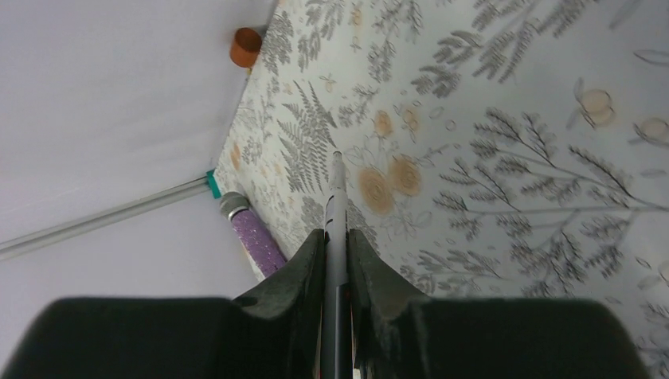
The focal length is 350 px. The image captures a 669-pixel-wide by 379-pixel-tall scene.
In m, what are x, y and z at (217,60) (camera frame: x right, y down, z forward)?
(-0.130, -0.143, 0.386)

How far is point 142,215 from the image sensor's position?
0.809m

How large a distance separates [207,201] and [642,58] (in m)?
0.879

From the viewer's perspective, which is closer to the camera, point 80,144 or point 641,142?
point 641,142

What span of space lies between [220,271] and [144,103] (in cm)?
54.3

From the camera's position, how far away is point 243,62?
1.196 feet

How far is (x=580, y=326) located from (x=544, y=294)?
16.9 centimetres

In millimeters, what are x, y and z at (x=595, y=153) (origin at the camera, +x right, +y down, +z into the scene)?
(102, -14, 131)

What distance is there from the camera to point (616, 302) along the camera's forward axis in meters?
0.143

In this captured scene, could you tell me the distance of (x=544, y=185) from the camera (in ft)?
0.503

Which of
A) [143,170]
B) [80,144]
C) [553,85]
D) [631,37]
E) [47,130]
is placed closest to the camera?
[631,37]

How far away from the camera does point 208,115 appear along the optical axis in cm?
50.8

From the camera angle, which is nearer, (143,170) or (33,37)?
(33,37)

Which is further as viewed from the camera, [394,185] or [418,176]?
[394,185]

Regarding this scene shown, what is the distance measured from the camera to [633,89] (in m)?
0.115

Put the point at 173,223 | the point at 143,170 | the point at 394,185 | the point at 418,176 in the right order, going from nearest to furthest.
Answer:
the point at 418,176 → the point at 394,185 → the point at 143,170 → the point at 173,223

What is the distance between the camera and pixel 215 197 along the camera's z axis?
871 mm

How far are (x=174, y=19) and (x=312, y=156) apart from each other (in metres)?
0.167

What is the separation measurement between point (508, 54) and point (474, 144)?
47 mm

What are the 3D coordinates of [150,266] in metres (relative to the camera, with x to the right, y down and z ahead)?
(-0.423, 0.177, 0.793)

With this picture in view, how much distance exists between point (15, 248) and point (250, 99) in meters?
0.637

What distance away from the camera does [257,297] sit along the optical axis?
0.248 feet

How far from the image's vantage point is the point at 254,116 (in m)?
0.441
